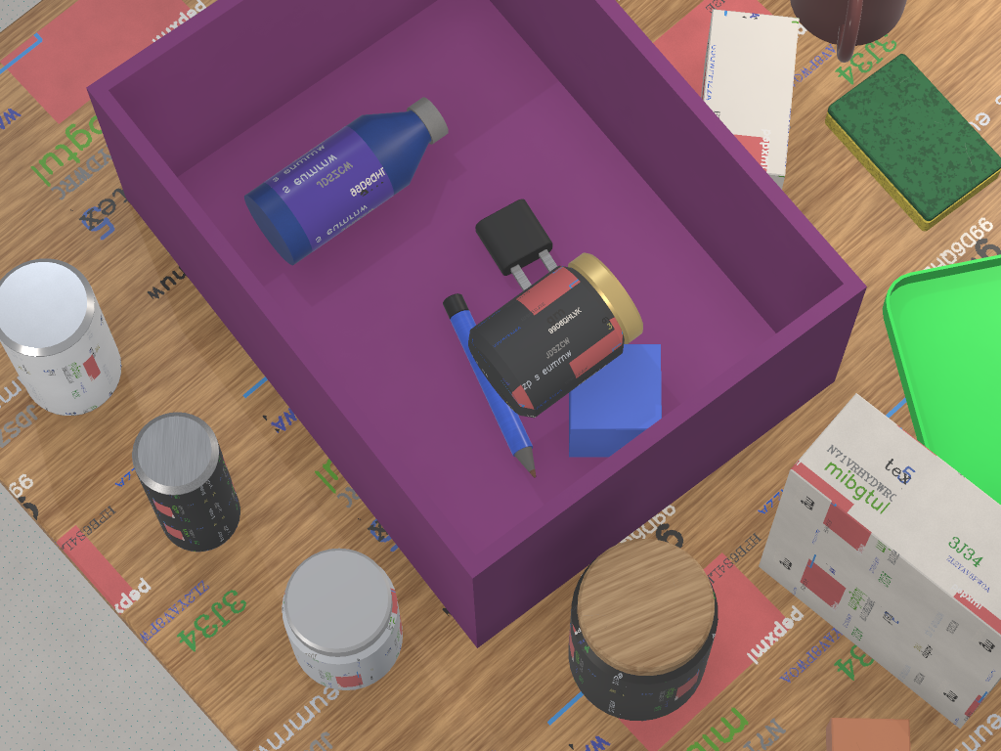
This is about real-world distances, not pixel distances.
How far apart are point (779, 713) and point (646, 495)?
0.166 m

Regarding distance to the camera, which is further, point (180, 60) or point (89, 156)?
point (89, 156)

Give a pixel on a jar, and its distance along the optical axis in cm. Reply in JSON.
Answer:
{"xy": [641, 629], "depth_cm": 150.5}

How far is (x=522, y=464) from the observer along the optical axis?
1.673 m

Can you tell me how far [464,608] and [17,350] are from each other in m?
0.322

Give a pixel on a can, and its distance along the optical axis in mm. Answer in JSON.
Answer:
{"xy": [187, 481], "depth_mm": 1533}

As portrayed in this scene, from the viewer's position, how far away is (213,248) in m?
1.546

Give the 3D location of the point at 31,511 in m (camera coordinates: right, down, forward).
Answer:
(-0.309, 0.090, 1.669)

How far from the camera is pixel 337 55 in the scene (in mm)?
1757

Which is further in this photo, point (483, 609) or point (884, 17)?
point (884, 17)

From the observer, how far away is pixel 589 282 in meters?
1.584

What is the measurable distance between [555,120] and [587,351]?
242mm

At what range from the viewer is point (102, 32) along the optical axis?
1.788 meters

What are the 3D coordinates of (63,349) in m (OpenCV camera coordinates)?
(-0.273, -0.016, 1.580)

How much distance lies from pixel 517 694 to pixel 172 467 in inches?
10.69

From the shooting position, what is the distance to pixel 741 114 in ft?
5.506

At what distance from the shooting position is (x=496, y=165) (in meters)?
1.747

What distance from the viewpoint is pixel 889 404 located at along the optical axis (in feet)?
5.540

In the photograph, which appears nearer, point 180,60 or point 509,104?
point 180,60
